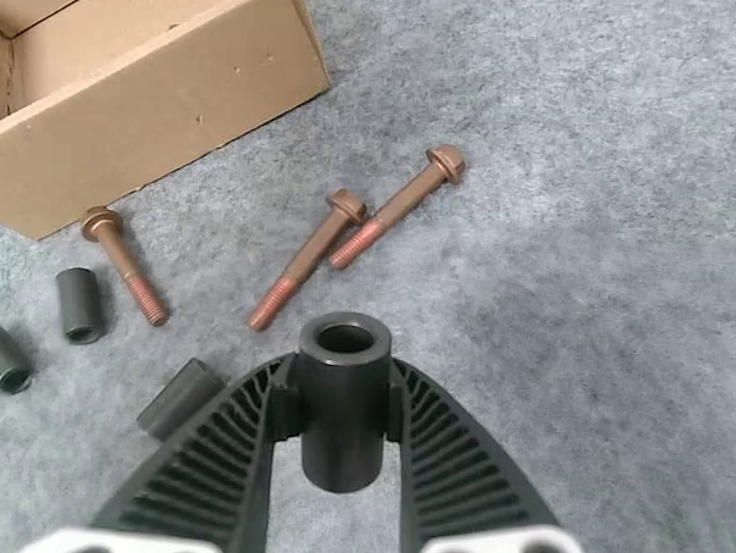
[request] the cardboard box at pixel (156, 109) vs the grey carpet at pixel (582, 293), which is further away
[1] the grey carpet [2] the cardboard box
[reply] 2
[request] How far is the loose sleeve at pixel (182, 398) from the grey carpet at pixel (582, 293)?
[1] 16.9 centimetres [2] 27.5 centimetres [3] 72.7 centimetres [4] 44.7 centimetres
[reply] 1
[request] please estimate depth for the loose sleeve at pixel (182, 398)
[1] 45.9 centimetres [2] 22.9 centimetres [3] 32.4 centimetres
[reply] 2
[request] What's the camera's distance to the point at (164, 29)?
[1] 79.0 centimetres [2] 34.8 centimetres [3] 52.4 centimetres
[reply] 2
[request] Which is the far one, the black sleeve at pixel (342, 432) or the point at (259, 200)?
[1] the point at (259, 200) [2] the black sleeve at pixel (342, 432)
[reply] 1
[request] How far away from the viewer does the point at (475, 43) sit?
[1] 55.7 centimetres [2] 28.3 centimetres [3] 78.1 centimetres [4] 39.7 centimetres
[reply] 2
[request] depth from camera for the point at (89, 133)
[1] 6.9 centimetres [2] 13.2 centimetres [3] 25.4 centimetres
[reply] 3
